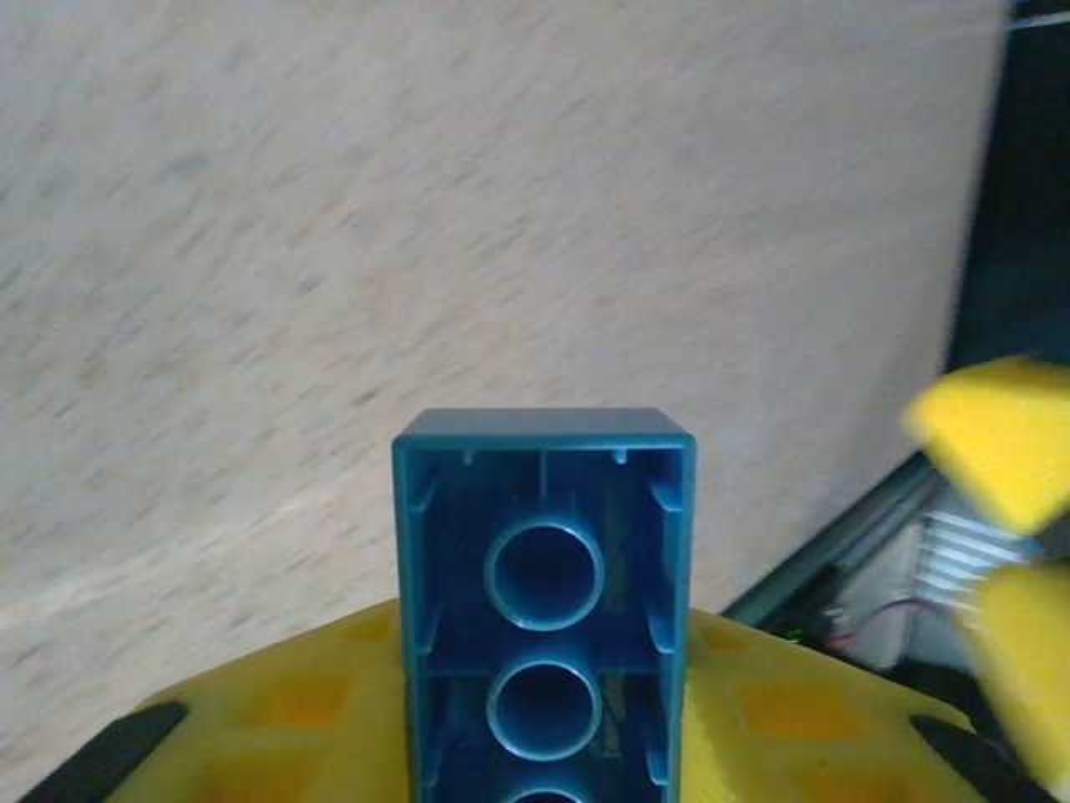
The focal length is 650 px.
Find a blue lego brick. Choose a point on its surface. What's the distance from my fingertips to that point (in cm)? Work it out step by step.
Where the fingertips would meet: pixel (543, 639), depth ~ 9.3 cm
Blue lego brick: pixel (544, 519), depth ~ 7.0 cm
Ahead = object depth - fingertip depth = 7.0 - 9.3 = -2.3 cm
Right of the fingertips ~ 0.0 cm
Down from the fingertips ~ -2.1 cm
Straight-line distance = sqrt(ahead**2 + right**2 + down**2) = sqrt((-2.3)**2 + 0.0**2 + (-2.1)**2) = 3.1 cm
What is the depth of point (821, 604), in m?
0.485
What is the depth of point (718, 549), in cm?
36.3
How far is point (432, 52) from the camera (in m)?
0.178
